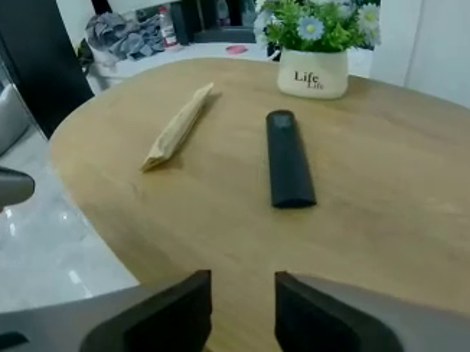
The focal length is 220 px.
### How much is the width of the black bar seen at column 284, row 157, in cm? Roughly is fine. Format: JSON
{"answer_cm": 4}

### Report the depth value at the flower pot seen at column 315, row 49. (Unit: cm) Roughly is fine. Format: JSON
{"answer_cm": 30}

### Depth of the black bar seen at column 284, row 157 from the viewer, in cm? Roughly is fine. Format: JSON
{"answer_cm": 24}

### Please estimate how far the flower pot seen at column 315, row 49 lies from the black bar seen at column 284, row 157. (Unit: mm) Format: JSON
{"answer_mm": 195}

